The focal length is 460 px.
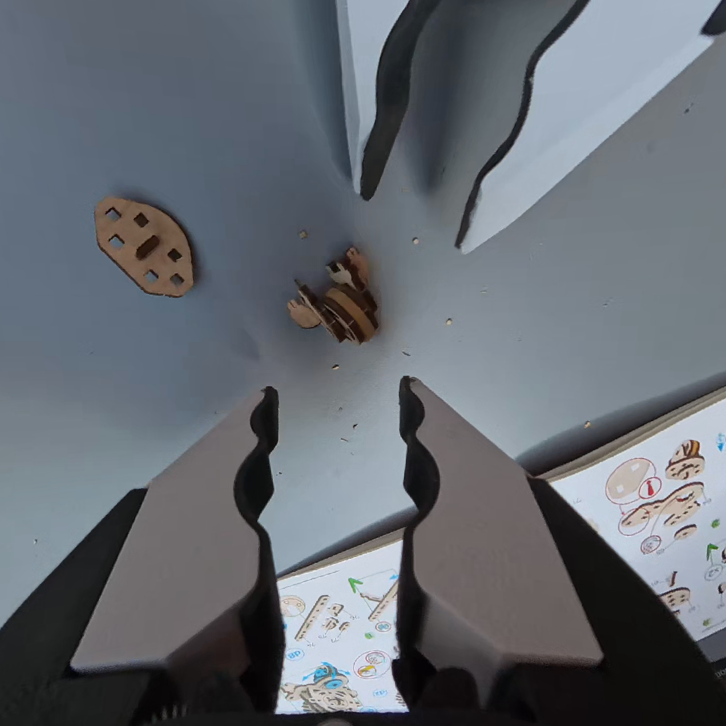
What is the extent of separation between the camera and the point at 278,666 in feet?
0.703

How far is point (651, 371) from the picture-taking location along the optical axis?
0.188 m

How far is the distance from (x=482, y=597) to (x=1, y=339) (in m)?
0.171

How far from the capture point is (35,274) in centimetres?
14.8

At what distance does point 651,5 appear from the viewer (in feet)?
0.286

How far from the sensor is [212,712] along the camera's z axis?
1.95 inches

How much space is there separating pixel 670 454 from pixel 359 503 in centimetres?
12.9

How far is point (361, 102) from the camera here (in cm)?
11.9

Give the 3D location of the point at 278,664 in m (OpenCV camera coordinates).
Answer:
(-0.043, 0.155, 0.211)

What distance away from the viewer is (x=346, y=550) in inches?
7.86

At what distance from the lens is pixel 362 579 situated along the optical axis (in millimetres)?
198

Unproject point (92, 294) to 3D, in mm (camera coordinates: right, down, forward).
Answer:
(-90, -21, 152)

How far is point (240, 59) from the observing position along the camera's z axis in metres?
0.139

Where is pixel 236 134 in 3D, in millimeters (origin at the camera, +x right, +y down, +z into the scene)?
(-38, -64, 145)

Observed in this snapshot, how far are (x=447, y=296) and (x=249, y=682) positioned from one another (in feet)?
0.660
